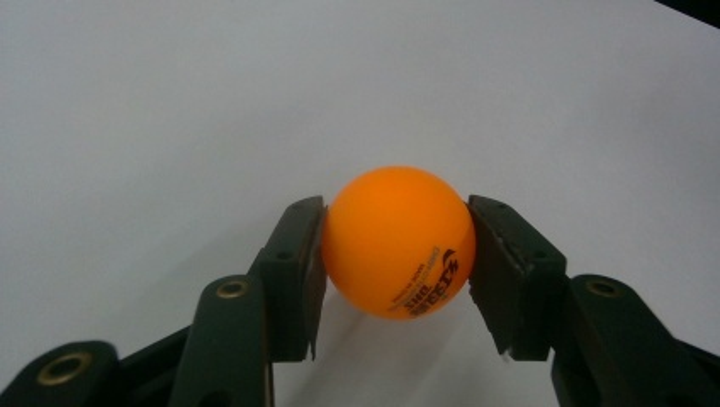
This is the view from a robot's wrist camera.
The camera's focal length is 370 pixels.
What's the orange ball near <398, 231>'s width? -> 3.3 cm
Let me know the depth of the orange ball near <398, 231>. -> 6.9 cm
